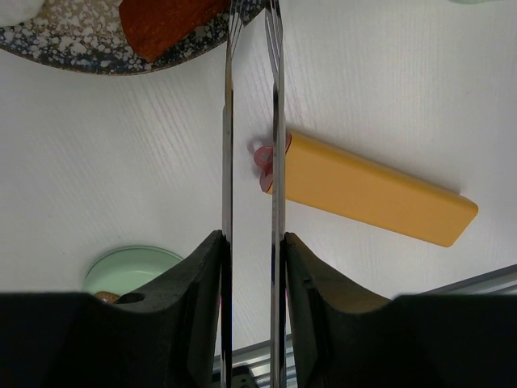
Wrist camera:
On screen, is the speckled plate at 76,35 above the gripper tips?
Yes
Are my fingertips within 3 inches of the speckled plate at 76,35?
No
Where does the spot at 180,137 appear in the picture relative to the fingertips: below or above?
Above
